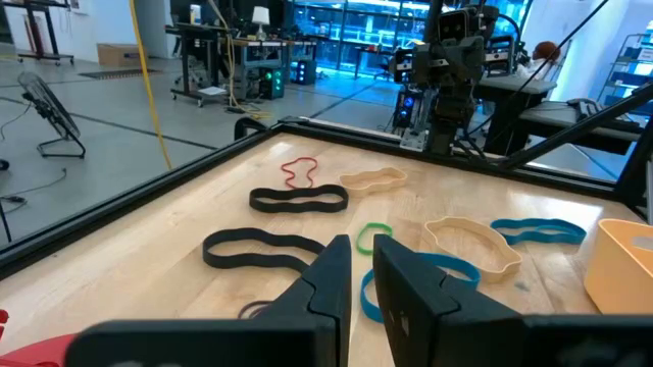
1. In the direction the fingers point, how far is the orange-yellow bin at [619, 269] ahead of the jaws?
17.4 cm forward.
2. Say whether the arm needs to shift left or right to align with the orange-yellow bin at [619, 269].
Right for the orange-yellow bin at [619, 269].
